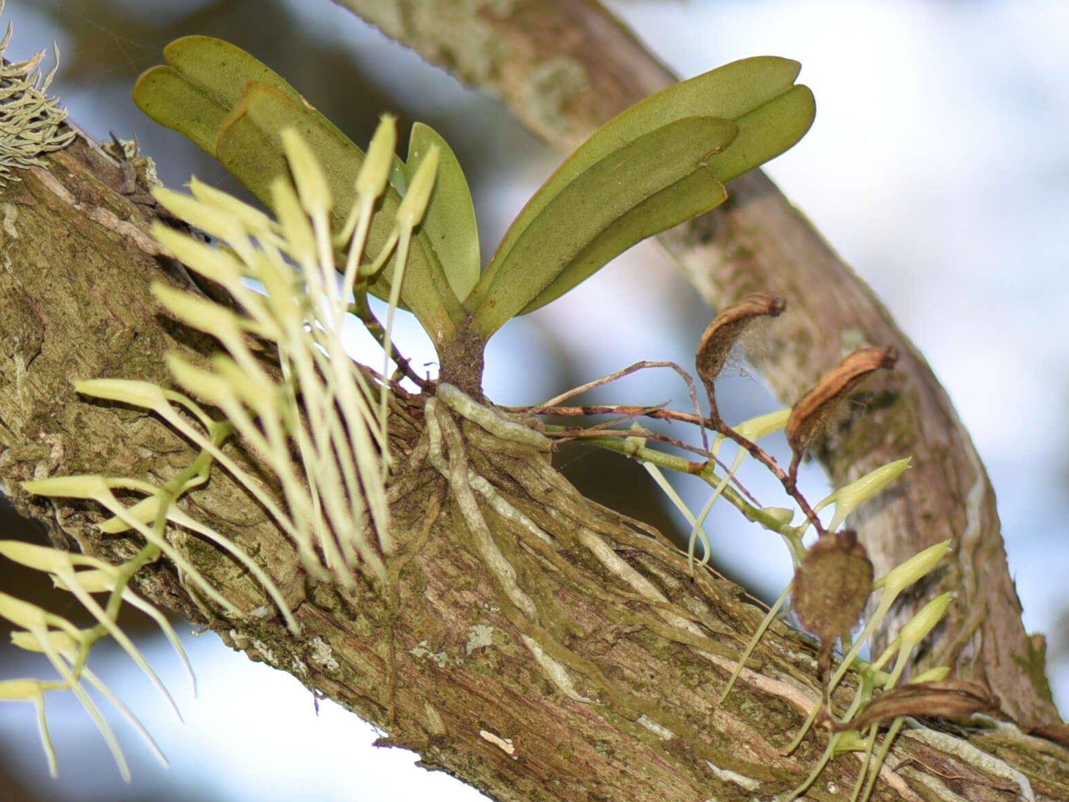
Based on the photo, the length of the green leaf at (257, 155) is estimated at 6 centimetres.
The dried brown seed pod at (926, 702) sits 23 centimetres from the camera.
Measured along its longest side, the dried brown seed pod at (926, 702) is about 2 centimetres.
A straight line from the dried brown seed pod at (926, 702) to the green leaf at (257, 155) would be 12 centimetres long.
